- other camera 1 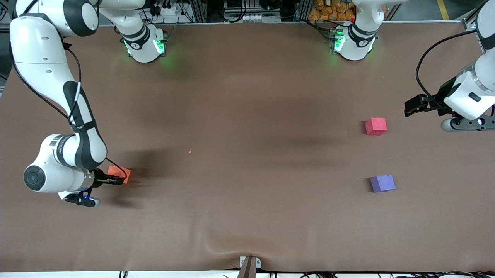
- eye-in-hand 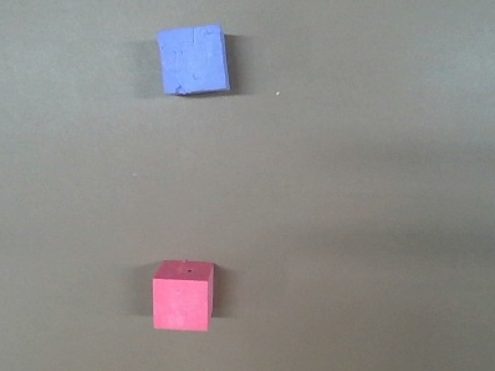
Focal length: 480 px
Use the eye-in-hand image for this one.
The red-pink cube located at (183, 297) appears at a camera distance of twenty-one inches.
